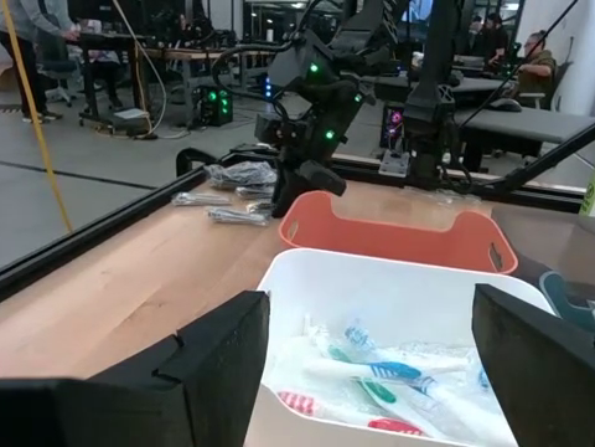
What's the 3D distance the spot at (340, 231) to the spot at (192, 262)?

16.7 centimetres

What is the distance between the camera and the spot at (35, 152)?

324.1 centimetres

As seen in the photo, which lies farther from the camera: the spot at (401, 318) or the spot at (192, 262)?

The spot at (192, 262)

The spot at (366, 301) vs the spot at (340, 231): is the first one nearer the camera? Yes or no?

Yes

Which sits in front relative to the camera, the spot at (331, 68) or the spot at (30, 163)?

The spot at (331, 68)

